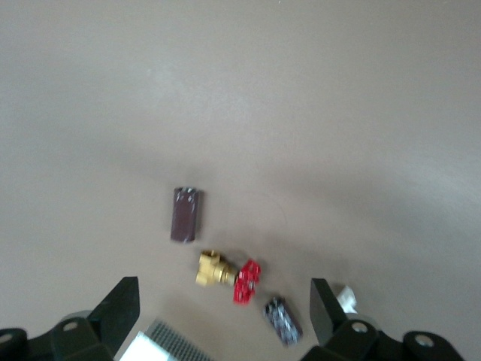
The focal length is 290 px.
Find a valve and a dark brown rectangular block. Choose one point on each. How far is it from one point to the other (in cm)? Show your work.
Valve: at (226, 274), depth ≈ 33.9 cm
Dark brown rectangular block: at (186, 214), depth ≈ 33.9 cm
Difference in the image plane ≈ 8.4 cm
Depth difference = 33.9 - 33.9 = 0.0 cm
Distance = √(difference in the image plane² + depth difference²) = √(8.4² + 0.0²) = 8.4 cm
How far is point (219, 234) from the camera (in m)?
0.358
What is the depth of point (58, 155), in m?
0.377
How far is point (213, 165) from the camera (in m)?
0.348
